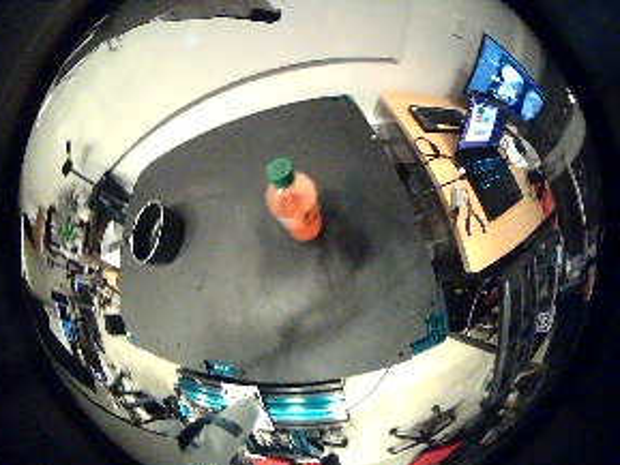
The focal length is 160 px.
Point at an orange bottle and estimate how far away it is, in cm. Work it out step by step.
Position in the image: (294, 202)
Edge pixels: (267, 200), (318, 200)
Size in pixels = 318 - 267 = 51 px
Actual size ≈ 7.1 cm
Depth = focal length × actual size / size in pixels = 160 × 7.1 / 51 = 22.3 cm
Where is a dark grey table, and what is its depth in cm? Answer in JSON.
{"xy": [256, 290], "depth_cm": 34.5}
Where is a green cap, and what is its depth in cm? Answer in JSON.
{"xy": [279, 168], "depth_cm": 17.6}
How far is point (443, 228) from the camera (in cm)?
95.6
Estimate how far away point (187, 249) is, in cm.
40.7
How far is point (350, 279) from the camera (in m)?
0.327
